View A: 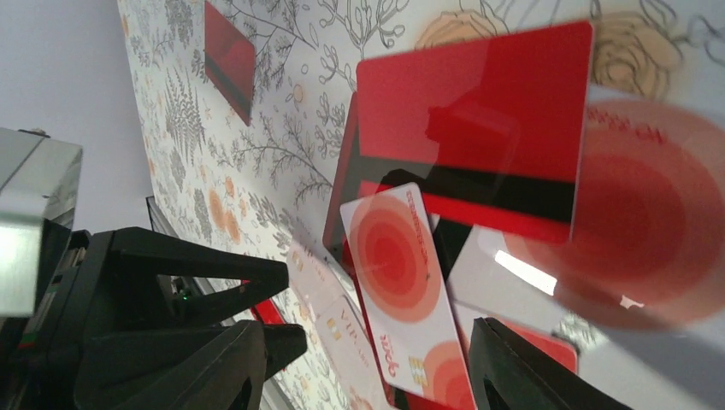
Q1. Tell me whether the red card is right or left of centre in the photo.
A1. right

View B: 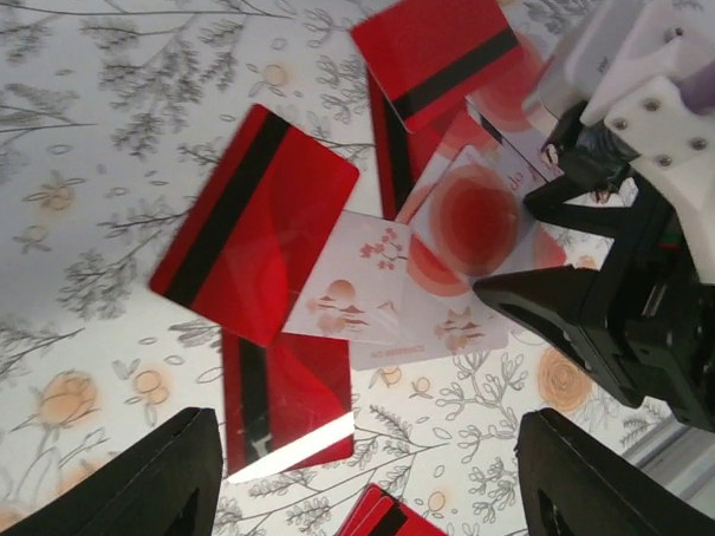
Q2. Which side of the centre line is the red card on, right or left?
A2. left

